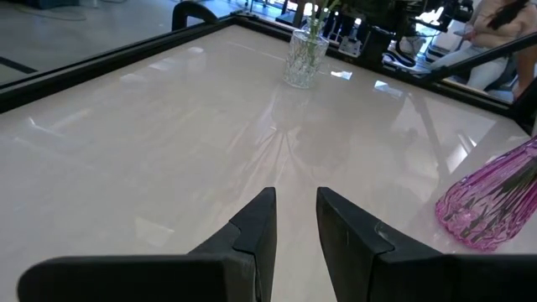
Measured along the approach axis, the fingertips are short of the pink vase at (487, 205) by 12.8 cm.
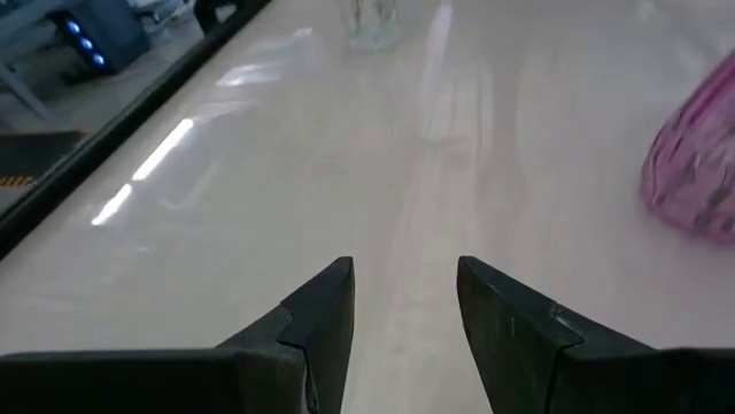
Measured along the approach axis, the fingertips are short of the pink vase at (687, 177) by 7.7 cm.
